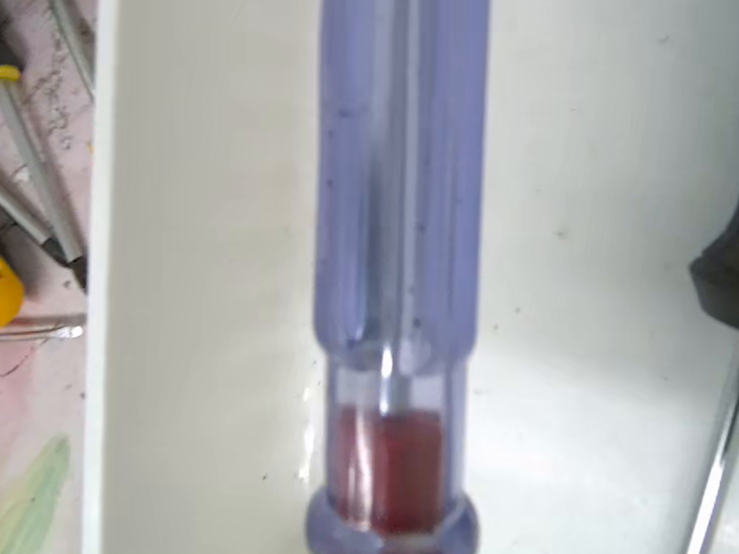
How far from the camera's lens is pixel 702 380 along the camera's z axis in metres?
0.154

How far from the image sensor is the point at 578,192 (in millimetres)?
158

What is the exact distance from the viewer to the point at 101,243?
0.452ft

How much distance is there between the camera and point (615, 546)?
0.168m

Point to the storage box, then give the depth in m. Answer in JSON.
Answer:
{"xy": [115, 138], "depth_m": 0.134}

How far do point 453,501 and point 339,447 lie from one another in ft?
0.047

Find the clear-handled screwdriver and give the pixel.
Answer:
[401,85]

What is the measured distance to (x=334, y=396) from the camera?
0.255 feet

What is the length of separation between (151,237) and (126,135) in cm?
2.2

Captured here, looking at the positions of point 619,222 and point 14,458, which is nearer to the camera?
point 619,222

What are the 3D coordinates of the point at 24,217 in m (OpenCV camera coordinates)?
(-0.121, -0.021, 0.239)

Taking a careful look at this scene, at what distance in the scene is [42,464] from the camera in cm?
25.4

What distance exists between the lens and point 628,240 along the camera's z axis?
0.155 meters

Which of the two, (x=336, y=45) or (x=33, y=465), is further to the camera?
(x=33, y=465)

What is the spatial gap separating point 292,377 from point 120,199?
77 millimetres

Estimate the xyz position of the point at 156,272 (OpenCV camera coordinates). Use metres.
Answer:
(-0.046, -0.002, 0.150)

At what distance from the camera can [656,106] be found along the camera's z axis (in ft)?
0.487

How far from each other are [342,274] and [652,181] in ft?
0.346

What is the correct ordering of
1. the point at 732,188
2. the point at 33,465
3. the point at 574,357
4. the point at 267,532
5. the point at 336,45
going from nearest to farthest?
the point at 336,45, the point at 732,188, the point at 574,357, the point at 267,532, the point at 33,465
